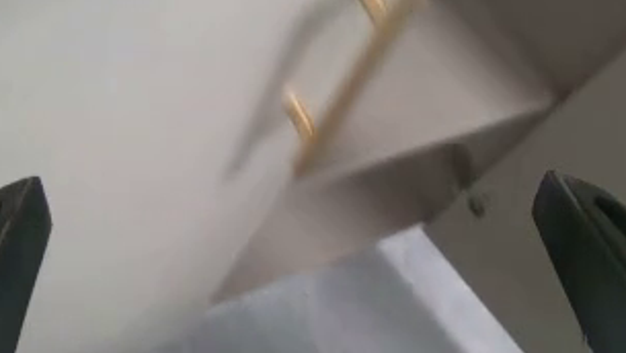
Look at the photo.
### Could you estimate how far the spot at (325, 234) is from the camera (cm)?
86cm

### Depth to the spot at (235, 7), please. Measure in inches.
11in

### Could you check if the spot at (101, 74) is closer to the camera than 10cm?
no

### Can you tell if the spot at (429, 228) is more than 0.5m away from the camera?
yes

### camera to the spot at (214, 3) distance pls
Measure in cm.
27cm

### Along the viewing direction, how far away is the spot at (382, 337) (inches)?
38in

